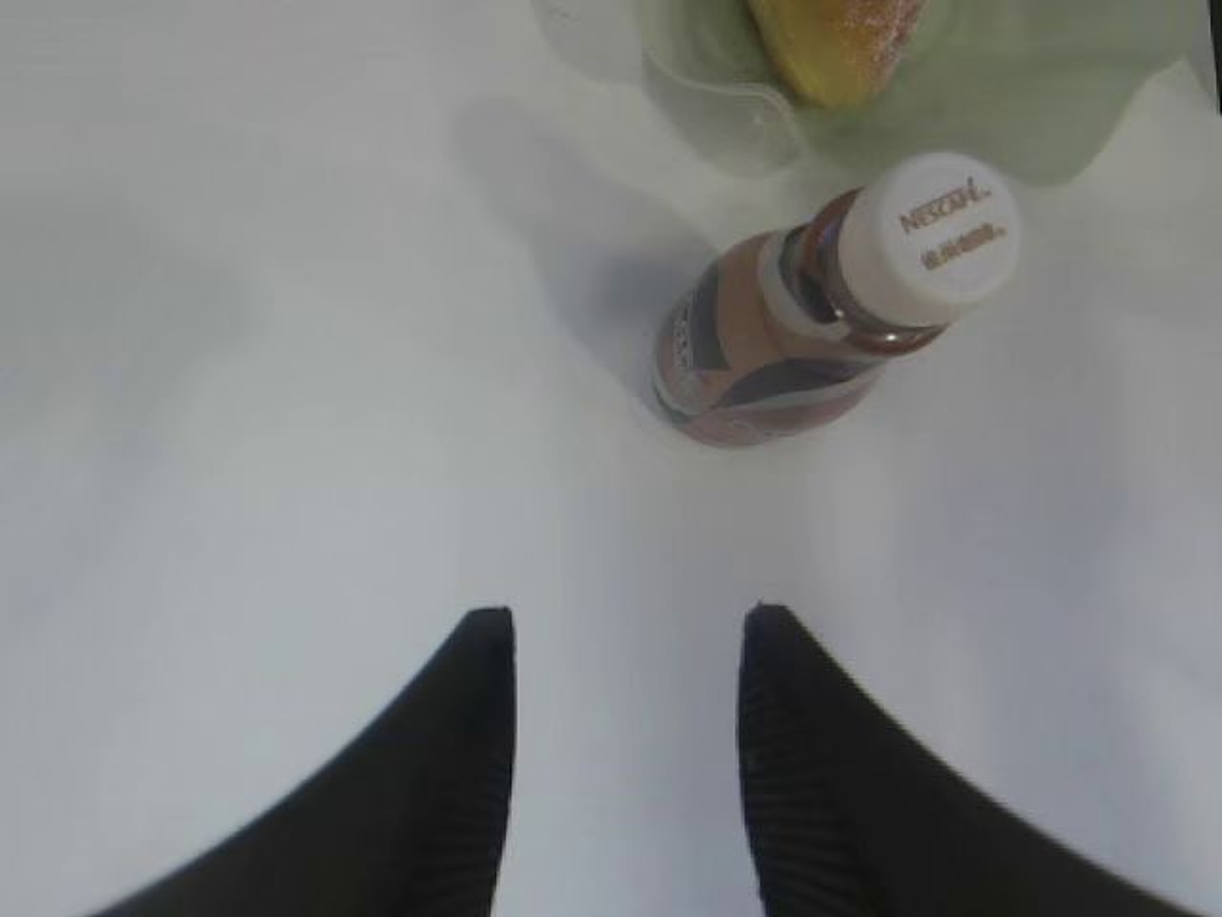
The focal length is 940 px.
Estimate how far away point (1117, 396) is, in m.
0.373
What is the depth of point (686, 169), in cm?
35.4
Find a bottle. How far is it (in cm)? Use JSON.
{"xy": [795, 319], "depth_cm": 22.1}
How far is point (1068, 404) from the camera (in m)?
0.369
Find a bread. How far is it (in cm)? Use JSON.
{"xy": [837, 48], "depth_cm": 31.4}
